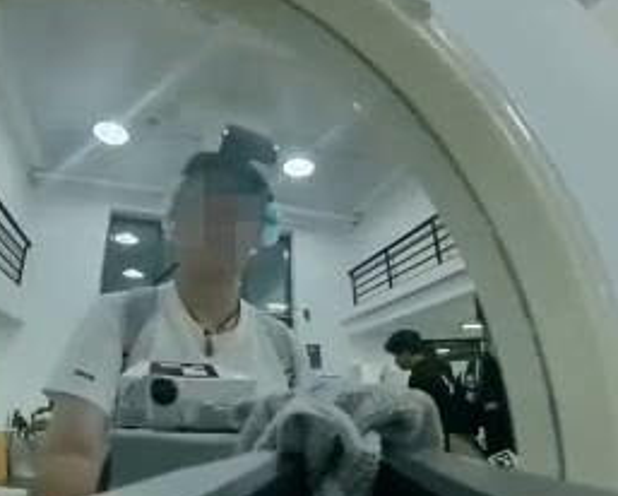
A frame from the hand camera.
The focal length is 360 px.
The segment joining the surface at (506, 198) and the grey cloth near (325, 494) has a length of 0.17 m.
Seen from the camera, the surface at (345, 321) lies at a depth of 6.39 m.
In the depth comparison of the surface at (150, 34) and the grey cloth near (325, 494), the closer one is the grey cloth near (325, 494).
From where the picture was taken, the surface at (30, 229) is about 4.73 m away.
